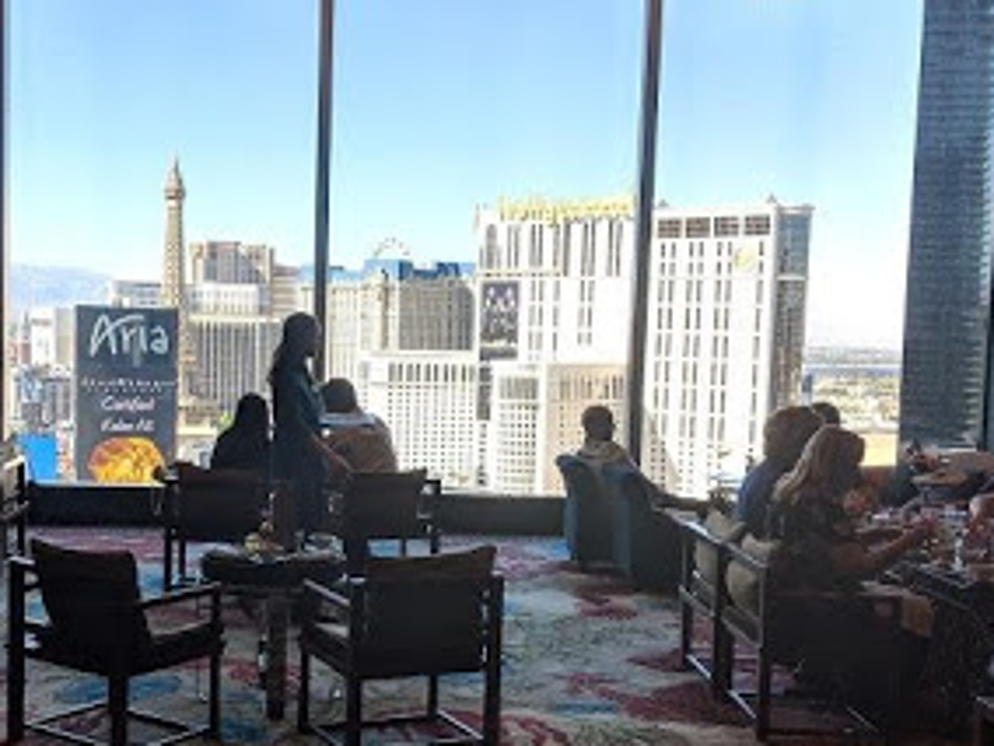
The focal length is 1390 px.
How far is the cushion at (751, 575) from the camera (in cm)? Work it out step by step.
Opposite edges: (757, 537), (739, 609)
Physical size ≈ 31.1 cm
Apparent size = √((757 − 739)² + (609 − 537)²) = 74 px
Distance = focal length × physical size ÷ apparent size = 1390 × 31.1 ÷ 74 = 584.2 cm
